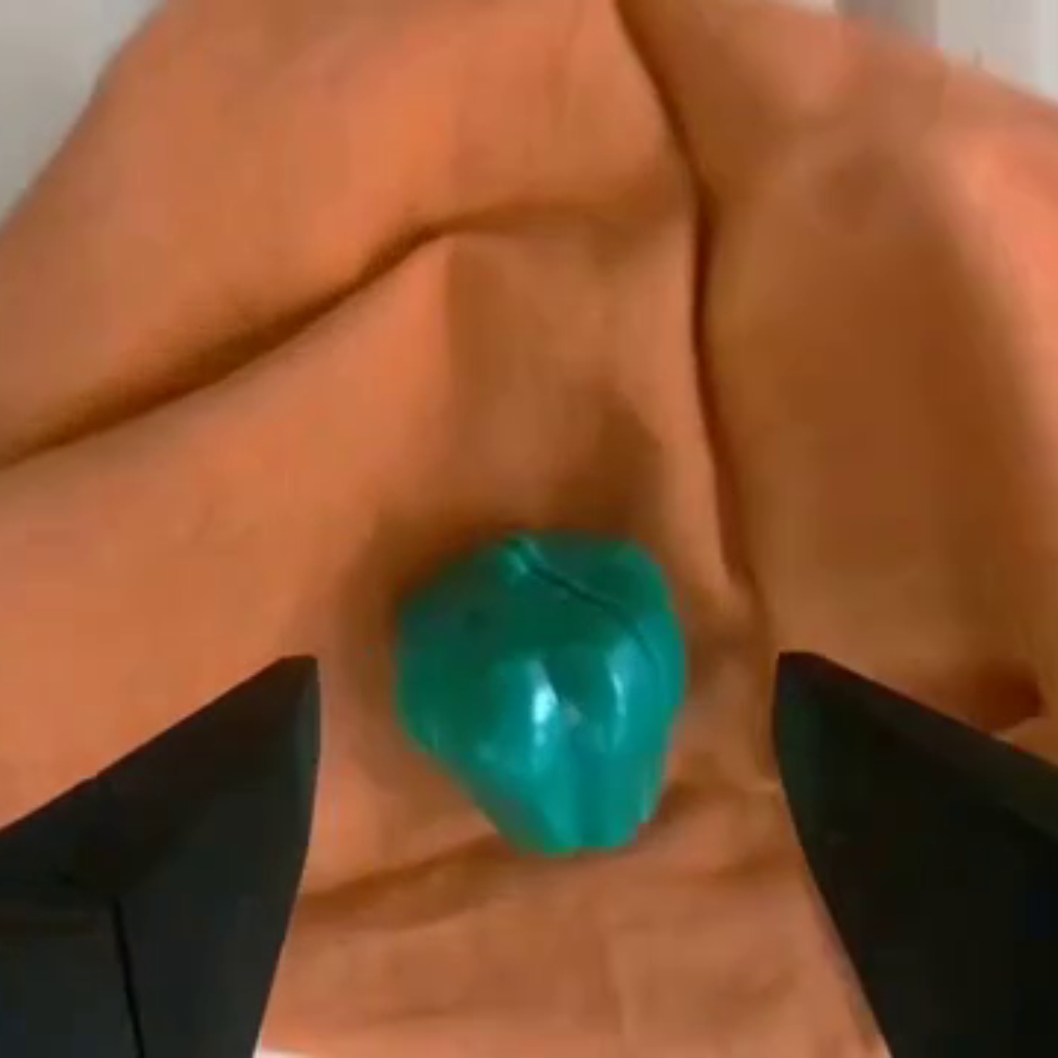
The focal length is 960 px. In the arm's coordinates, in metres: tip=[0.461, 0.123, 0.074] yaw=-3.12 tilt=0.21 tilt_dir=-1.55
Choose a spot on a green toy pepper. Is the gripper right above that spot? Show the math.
Green toy pepper: at (539, 636)
Where the gripper would land: (540, 614)
Gap right in the picture ≈ 0.000 m
Gap up in the picture ≈ -0.003 m
Picture right, in the arm's axes = (cos(yaw), sin(yaw)) = (cos(-3.12), sin(-3.12)) = (-1.000, -0.022)
Picture up, in the arm's axes = (-sin(yaw), cos(yaw)) = (0.022, -1.000)
Move = gap right * picture right + gap up * picture up = 0.000 * (-1.000, -0.022) + (-0.003) * (0.022, -1.000) = (0.000, 0.003) m
New position = tip + move = (0.461, 0.123) + (0.000, 0.003) = (0.461, 0.126) m
Distance to move = sqrt(0.000^2 + 0.003^2) = 0.003 m
Lined up (within 0.02 m)? 0.003 < 0.02, so yes
